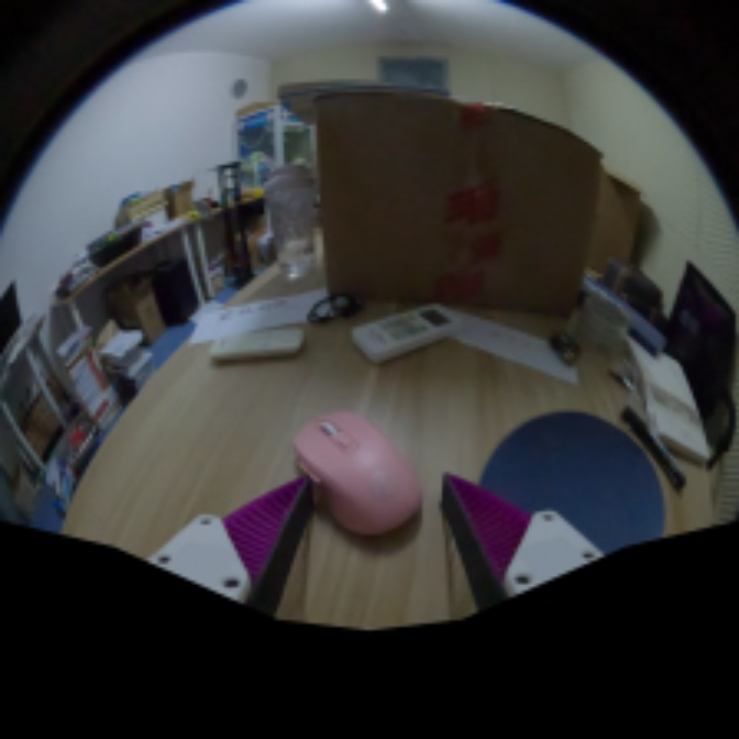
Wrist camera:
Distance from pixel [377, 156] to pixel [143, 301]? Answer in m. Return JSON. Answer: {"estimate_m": 2.074}
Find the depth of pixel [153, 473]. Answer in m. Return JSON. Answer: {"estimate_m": 0.194}
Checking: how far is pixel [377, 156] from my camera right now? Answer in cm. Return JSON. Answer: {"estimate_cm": 28.4}
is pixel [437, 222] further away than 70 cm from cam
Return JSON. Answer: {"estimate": false}
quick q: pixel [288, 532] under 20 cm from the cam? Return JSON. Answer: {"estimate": true}
